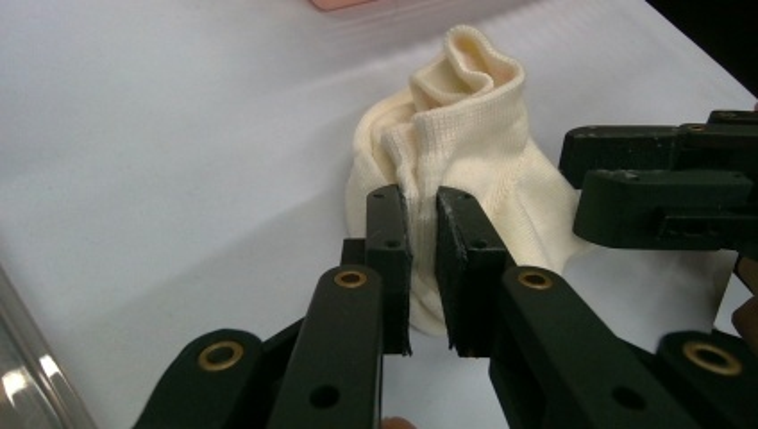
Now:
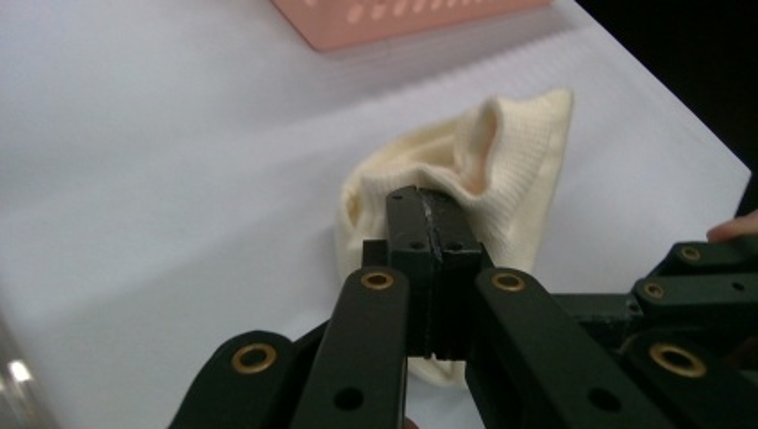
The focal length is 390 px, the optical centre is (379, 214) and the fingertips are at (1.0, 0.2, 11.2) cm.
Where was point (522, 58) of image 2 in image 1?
[537, 13]
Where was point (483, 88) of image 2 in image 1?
[496, 44]
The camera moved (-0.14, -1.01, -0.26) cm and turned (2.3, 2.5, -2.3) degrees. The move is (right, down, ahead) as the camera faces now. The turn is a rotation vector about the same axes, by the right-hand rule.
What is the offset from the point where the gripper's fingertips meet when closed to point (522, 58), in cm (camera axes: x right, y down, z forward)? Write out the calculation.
Same point in image 1: (537, 13)
Lens distortion: small
With the camera's turn undone = (537, 13) rotated by (-2.3, -2.5, 2.3) degrees = (522, 41)
Disparity in y = 41 - 58 = -17 px
Pixels from centre = 41 - 214 = -173 px
Depth = (focal length * move down - pixels from centre * move ahead) / disparity = (390 * (-1.01) - (-173) * (-0.26)) / (-17) = (-393.9 - 44.98) / (-17) = -438.88 / (-17) = 25.8 cm
Right of the camera ~ 9.6 cm
Down from the camera ~ -10.5 cm
Offset = (right, down, depth) - fingertips = (9.6, -10.5, 25.8) - (1.0, 0.2, 11.2) = (8.6, -10.7, 14.6) cm
Is that point where the fingertips would close? no
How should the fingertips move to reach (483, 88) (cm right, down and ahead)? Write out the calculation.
Same point in image 1: (496, 44)
Lens distortion: small
With the camera's turn undone = (496, 44) rotated by (-2.3, -2.5, 2.3) degrees = (482, 69)
Disparity in y = 69 - 88 = -19 px
Pixels from centre = 69 - 214 = -145 px
Depth = (focal length * move down - pixels from centre * move ahead) / disparity = (390 * (-1.01) - (-145) * (-0.26)) / (-19) = (-393.9 - 37.7) / (-19) = -431.6 / (-19) = 22.7 cm
Right of the camera = (x - centre x) * depth / focal length = (483 - 379) * 22.7 / 390 = 6.1 cm
Down from the camera = (y - centre y) * depth / focal length = (88 - 214) * 22.7 / 390 = -7.3 cm
Offset = (right, down, depth) - fingertips = (6.1, -7.3, 22.7) - (1.0, 0.2, 11.2) = (5.1, -7.5, 11.5) cm
Is that point where the fingertips would close? no
